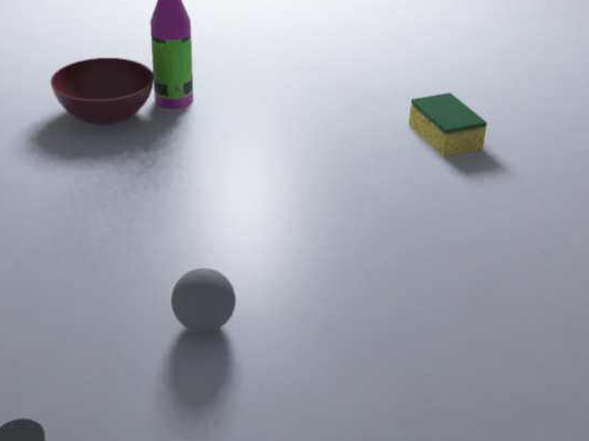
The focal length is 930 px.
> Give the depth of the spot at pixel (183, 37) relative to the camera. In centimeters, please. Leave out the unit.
114.4
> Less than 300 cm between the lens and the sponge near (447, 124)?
yes
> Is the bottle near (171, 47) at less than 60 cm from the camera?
no
